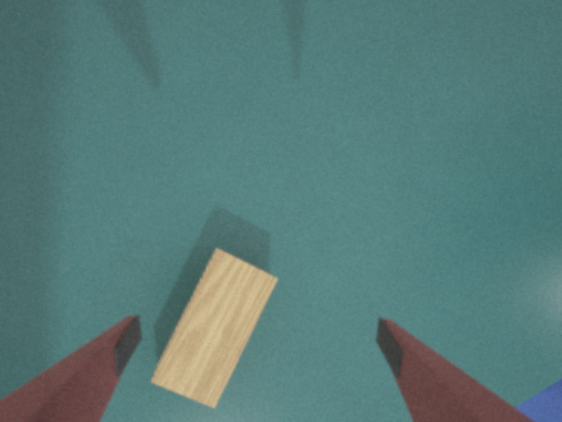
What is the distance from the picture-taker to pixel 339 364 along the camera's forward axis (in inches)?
11.59

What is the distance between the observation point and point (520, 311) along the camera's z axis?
0.334 meters

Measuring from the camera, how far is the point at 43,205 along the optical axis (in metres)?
0.262

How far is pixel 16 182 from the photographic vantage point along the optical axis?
0.260m

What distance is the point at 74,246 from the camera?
0.863ft

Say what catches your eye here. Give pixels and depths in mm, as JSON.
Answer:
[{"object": "block", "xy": [214, 329], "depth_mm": 244}]

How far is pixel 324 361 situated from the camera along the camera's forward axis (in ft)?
0.958

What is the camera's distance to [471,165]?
33.7 cm
